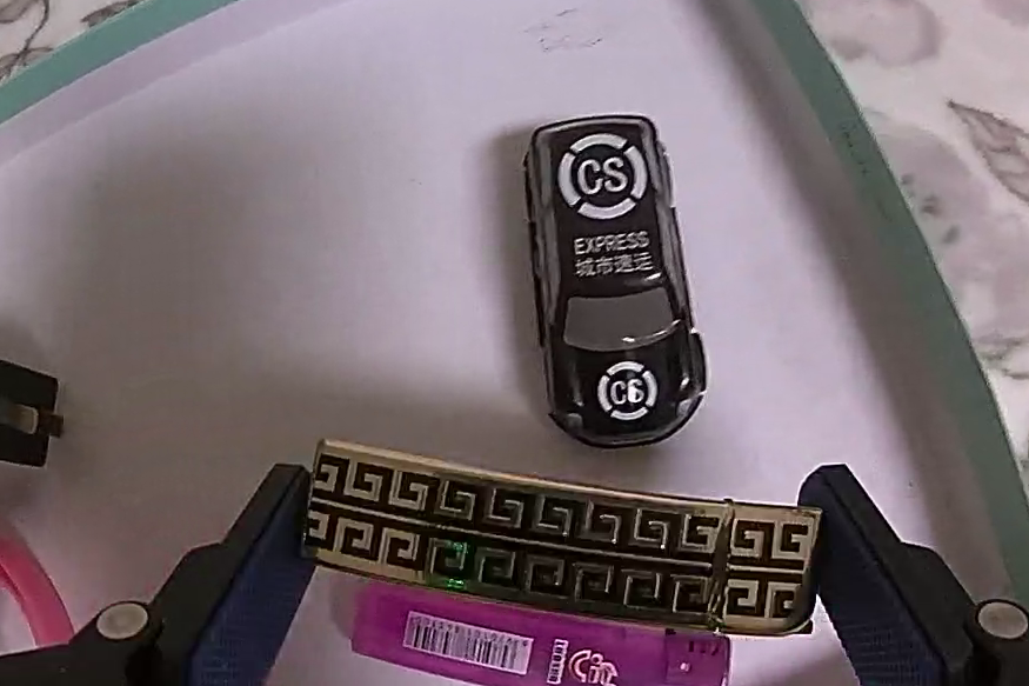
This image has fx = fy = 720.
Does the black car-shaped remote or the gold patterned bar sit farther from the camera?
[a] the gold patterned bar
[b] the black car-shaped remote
[b] the black car-shaped remote
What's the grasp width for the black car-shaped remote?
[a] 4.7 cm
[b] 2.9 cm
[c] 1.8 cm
[b] 2.9 cm
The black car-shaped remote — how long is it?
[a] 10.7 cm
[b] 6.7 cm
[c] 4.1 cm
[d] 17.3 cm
[b] 6.7 cm
